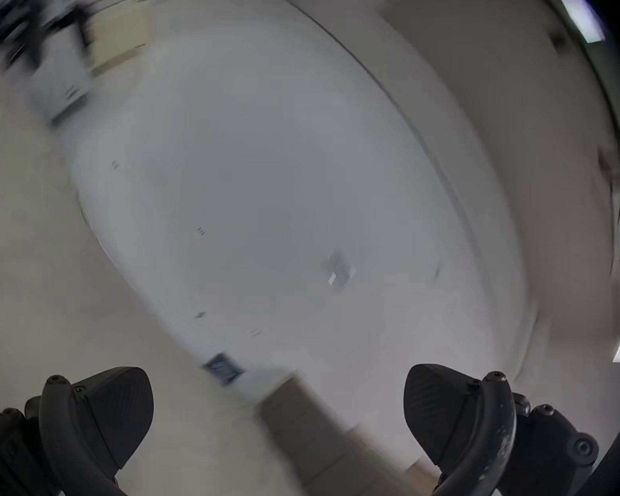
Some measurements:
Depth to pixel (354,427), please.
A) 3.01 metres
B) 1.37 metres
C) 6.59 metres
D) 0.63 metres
B) 1.37 metres
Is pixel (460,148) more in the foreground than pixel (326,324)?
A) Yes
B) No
B) No
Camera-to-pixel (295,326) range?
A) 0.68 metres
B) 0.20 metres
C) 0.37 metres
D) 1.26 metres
D) 1.26 metres
